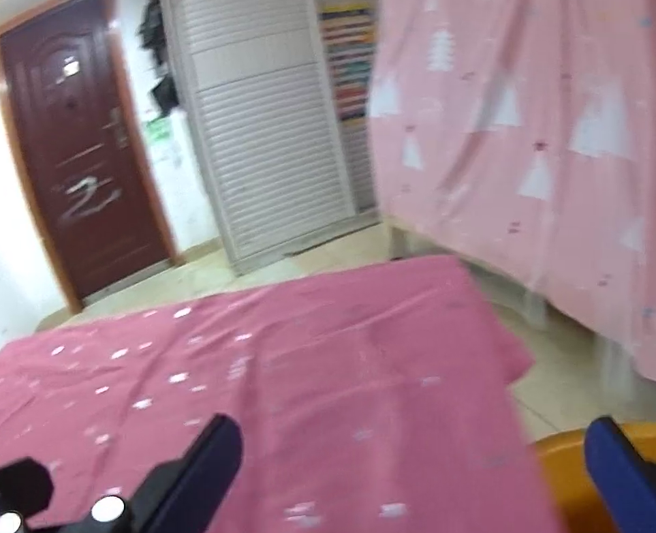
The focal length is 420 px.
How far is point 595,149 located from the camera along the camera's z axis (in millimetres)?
880

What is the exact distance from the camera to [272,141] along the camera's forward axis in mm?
2157

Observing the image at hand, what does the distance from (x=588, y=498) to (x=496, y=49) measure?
3.951 ft

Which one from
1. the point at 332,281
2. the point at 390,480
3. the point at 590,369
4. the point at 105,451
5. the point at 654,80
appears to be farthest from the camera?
the point at 590,369

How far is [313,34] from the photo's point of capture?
2008 mm

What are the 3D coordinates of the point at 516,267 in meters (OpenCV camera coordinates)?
(0.569, -0.004, 1.188)

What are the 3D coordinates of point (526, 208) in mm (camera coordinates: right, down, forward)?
(571, -179, 1127)

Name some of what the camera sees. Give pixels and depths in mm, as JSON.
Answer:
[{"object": "pink curtain", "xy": [644, 83], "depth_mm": 681}, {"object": "pink star cloth", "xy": [270, 390], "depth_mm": 254}, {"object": "brown door", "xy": [79, 165], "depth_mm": 2321}]

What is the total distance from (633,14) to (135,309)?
2.597 m

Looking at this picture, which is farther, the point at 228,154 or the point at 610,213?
the point at 228,154

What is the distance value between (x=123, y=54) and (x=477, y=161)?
220.5 cm

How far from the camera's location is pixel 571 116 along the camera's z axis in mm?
930

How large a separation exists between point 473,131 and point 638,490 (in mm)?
1346

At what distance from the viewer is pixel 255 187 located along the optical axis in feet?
7.264

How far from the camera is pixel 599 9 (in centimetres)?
74.1

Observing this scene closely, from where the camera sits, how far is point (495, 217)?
1.245m

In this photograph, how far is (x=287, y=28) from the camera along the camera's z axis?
6.397 ft

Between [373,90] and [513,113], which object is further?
[373,90]
